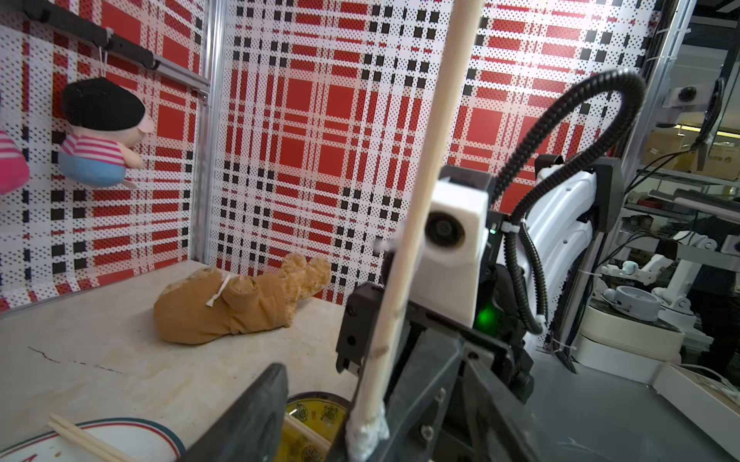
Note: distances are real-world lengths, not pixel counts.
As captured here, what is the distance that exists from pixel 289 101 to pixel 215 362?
0.594m

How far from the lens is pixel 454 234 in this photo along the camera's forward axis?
122 millimetres

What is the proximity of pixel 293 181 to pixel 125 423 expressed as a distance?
555 mm

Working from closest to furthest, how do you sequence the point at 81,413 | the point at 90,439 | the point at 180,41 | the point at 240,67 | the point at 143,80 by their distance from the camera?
the point at 90,439
the point at 81,413
the point at 143,80
the point at 180,41
the point at 240,67

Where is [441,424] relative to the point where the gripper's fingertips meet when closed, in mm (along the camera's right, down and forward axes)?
(34, 42, 36)

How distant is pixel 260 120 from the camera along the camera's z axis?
71.9cm

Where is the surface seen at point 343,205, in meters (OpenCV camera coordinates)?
(-0.082, -0.060, 0.715)

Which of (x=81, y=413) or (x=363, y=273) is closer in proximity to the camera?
(x=81, y=413)

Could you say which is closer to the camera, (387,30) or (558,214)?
(558,214)

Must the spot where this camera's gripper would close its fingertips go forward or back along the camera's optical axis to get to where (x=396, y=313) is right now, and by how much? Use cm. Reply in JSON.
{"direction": "back", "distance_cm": 1.9}

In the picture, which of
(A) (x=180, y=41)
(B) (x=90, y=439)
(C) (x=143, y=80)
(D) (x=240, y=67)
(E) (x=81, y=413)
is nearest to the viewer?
(B) (x=90, y=439)

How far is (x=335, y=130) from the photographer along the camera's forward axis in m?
0.687

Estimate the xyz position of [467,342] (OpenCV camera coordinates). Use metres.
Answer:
(0.055, 0.063, 0.153)

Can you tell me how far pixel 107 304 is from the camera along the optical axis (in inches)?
19.17

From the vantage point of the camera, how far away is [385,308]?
7.6 centimetres

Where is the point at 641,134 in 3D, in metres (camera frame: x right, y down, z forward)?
(0.555, -0.183, 0.539)

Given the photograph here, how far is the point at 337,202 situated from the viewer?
717 mm

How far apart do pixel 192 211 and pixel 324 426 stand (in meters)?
0.691

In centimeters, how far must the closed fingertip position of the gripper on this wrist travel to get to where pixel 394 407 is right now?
2.3

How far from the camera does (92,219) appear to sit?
1.779ft

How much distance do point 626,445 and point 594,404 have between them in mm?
82

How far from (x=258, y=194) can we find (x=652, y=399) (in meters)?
1.037

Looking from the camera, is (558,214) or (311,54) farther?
(311,54)

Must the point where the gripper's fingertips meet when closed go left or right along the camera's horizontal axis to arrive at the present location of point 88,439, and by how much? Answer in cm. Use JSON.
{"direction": "left", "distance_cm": 28.4}

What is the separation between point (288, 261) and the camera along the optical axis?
2.004ft

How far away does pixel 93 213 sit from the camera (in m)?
0.542

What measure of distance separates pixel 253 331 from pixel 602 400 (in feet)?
2.277
